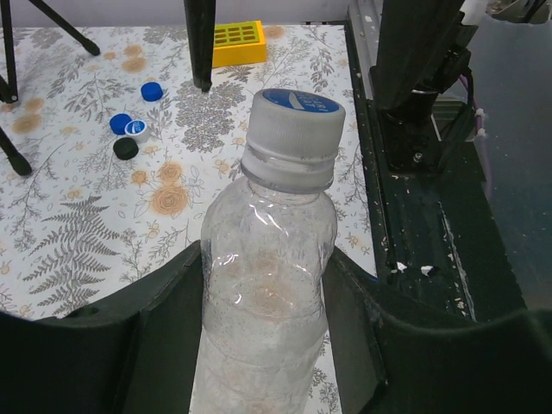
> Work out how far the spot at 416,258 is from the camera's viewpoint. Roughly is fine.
36 cm.
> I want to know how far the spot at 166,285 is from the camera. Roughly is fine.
9 cm.
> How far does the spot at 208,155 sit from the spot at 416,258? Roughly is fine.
28 cm.
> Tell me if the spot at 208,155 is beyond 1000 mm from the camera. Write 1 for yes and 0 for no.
0
